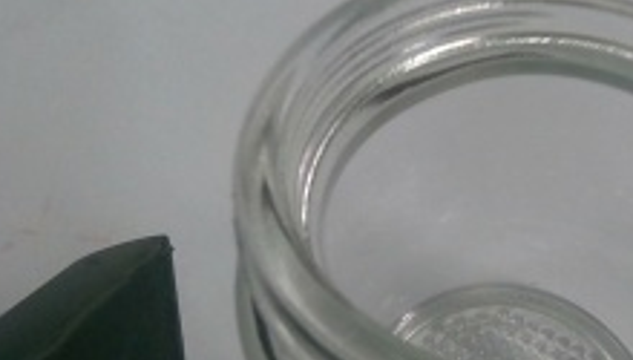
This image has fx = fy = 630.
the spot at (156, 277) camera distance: 8.5 cm
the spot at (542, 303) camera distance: 15.8 cm
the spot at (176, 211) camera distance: 19.5 cm
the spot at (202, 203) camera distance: 19.6 cm
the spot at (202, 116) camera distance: 21.9 cm
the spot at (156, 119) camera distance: 22.2 cm
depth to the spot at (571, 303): 15.6 cm
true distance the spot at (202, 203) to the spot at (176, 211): 0.8 cm
